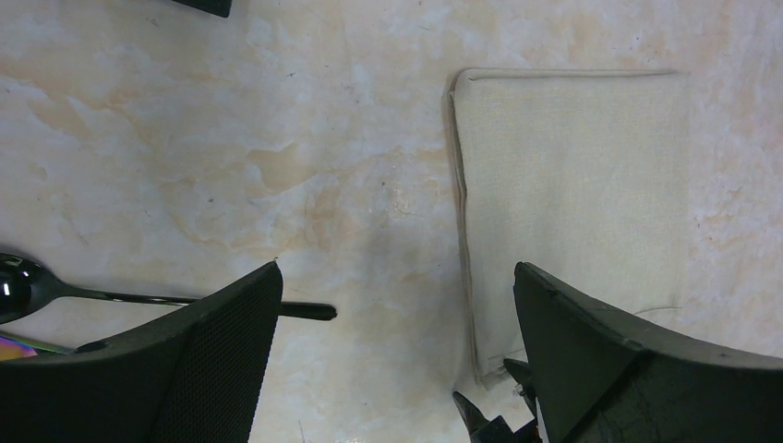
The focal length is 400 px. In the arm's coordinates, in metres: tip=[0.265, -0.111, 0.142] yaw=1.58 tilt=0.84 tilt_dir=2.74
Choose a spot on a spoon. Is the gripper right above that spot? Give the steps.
Spoon: pixel (30, 286)
Going straight down, the gripper lands at: (321, 229)
Gap right in the picture ≈ -0.150 m
Gap up in the picture ≈ -0.019 m
Picture right, in the arm's axes = (cos(yaw), sin(yaw)) = (cos(1.58), sin(1.58)) = (-0.009, 1.000)
Picture up, in the arm's axes = (-sin(yaw), cos(yaw)) = (-1.000, -0.009)
Move = gap right · picture right + gap up · picture up = -0.150 · (-0.009, 1.000) + (-0.019) · (-1.000, -0.009) = (0.020, -0.150) m
New position = tip + move = (0.265, -0.111) + (0.020, -0.150) = (0.285, -0.261) m
Distance to move = √(0.020² + (-0.150)²) = 0.151 m
Lined up (within 0.02 m)? 0.151 ≥ 0.02, so no
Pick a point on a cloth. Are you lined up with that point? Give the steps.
Cloth: pixel (572, 136)
Going straight down, the gripper lands at: (321, 229)
Gap right in the picture ≈ 0.215 m
Gap up in the picture ≈ 0.068 m
Picture right, in the arm's axes = (cos(yaw), sin(yaw)) = (cos(1.58), sin(1.58)) = (-0.009, 1.000)
Picture up, in the arm's axes = (-sin(yaw), cos(yaw)) = (-1.000, -0.009)
Move = gap right · picture right + gap up · picture up = 0.215 · (-0.009, 1.000) + 0.068 · (-1.000, -0.009) = (-0.070, 0.214) m
New position = tip + move = (0.265, -0.111) + (-0.070, 0.214) = (0.195, 0.103) m
Distance to move = √((-0.070)² + 0.214²) = 0.225 m
Lined up (within 0.02 m)? 0.225 ≥ 0.02, so no
